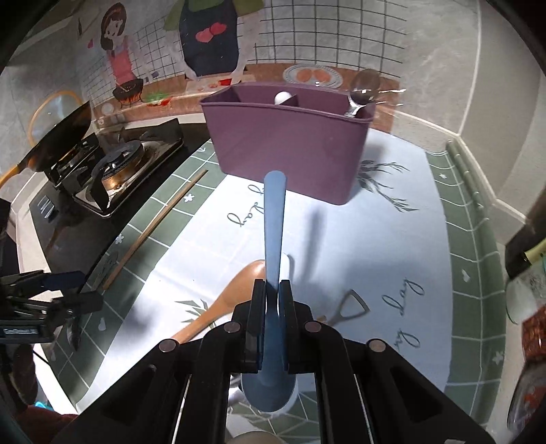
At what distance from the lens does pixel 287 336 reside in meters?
0.075

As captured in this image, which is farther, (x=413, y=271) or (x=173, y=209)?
(x=173, y=209)

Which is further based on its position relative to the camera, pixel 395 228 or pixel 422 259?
pixel 395 228

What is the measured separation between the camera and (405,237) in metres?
0.196

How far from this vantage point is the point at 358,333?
144 mm

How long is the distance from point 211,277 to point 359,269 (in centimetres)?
13.6

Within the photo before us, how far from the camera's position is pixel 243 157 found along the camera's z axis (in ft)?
0.779

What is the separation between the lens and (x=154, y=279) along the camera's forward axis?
184 millimetres

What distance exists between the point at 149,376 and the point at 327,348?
0.203 ft

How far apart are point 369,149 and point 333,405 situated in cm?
35.4

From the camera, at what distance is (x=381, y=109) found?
307mm

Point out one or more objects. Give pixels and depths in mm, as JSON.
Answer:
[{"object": "purple plastic utensil caddy", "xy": [290, 150], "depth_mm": 200}]

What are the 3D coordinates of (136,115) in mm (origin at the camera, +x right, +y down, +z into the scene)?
(-469, -403, 533)

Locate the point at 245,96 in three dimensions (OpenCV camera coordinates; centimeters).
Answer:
(-3.6, -18.6, 24.4)

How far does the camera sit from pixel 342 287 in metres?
0.170

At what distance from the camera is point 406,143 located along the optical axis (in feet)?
1.049

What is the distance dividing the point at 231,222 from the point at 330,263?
112mm

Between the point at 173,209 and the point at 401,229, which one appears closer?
the point at 401,229
